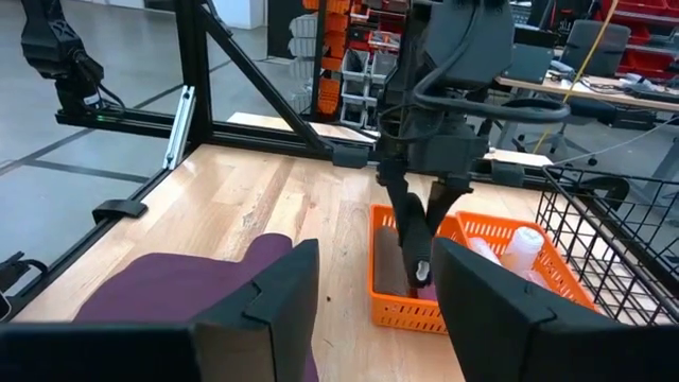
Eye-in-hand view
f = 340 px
Does the gap between the lens and the spot at pixel (392, 194) exceed 29 inches? Return a boolean. Answer: false
Answer this for the image: the spot at pixel (425, 110) closer to the camera than the spot at pixel (485, 319)? Return a boolean. Answer: false
The spot at pixel (19, 203) vs the spot at pixel (324, 343), which is nearer the lens? Answer: spot at pixel (324, 343)
Kindly provide the distance between the spot at pixel (425, 110) and the spot at pixel (392, 194). Measure in inches. Leave out the unit. Answer: 3.6
farther from camera: the spot at pixel (195, 187) than the spot at pixel (25, 183)? Return a boolean. Answer: false
Please compute the straight-line distance between the spot at pixel (485, 319) and the spot at pixel (195, 187). Measure in inches. Leave out the unit. Answer: 20.7
I need the actual distance from the spot at pixel (25, 183) to the spot at pixel (19, 203), not the on-screen one. Measure in inches. Leave out the unit. Answer: 8.0
